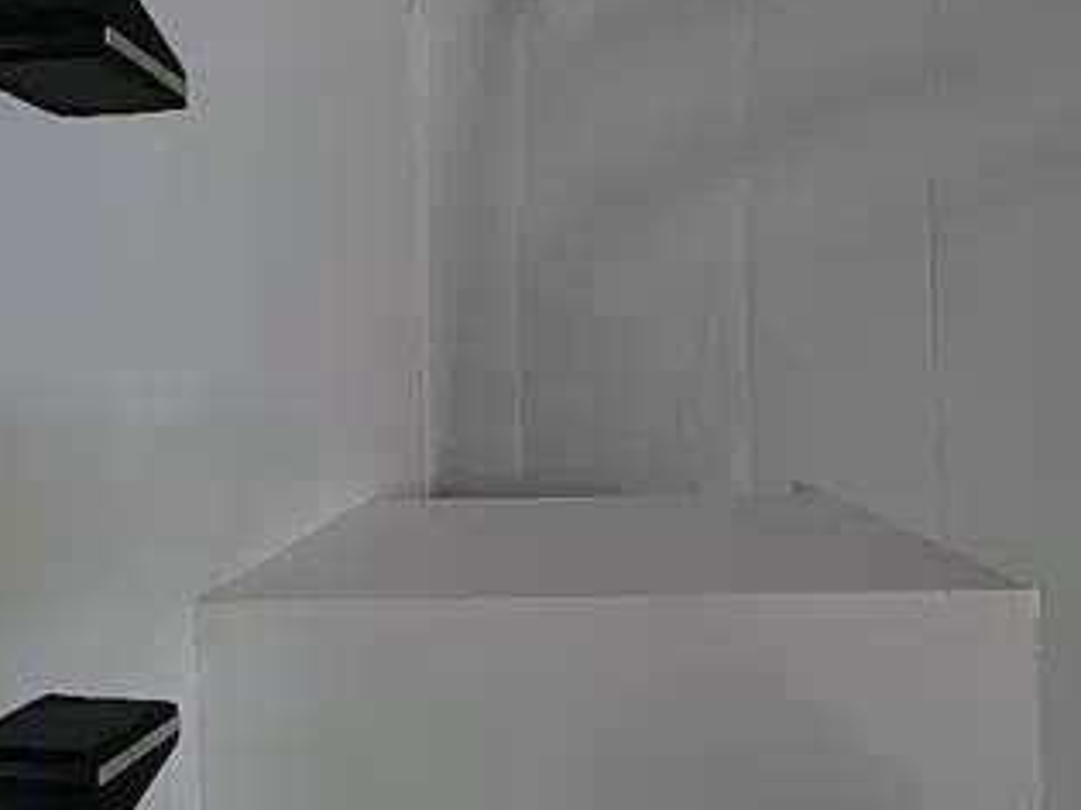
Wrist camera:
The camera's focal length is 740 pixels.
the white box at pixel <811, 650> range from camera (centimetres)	35.0
